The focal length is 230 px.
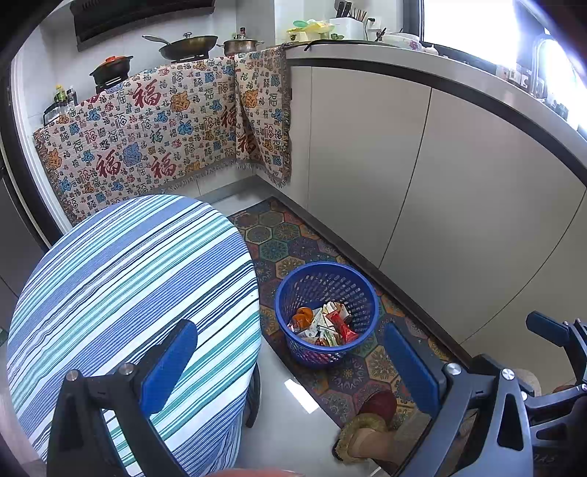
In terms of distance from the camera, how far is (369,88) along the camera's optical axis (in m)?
0.46

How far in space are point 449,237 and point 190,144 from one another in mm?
1086

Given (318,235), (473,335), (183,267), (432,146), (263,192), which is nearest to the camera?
(183,267)

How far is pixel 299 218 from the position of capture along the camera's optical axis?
3.750 feet

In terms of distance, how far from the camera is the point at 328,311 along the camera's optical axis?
69.5 cm

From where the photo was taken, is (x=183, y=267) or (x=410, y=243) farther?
(x=410, y=243)

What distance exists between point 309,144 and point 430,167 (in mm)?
474

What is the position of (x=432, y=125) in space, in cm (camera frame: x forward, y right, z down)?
(38.3, 33.4, -29.8)

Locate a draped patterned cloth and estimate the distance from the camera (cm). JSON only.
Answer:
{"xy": [154, 132], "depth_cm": 74.3}

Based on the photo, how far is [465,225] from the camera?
42.9 centimetres

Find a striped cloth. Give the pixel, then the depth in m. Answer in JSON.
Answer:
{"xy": [128, 294], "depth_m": 0.287}

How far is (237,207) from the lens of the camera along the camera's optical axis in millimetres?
1215

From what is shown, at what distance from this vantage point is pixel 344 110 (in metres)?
0.57

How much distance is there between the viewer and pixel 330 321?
0.68m

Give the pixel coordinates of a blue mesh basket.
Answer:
(327,316)

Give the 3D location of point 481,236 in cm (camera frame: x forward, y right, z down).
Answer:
(39.6, 46.6, -4.0)

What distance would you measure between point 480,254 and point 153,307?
69.3cm

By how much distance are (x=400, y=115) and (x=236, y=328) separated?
0.59m

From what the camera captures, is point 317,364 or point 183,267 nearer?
point 183,267

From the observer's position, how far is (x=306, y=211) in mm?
1010
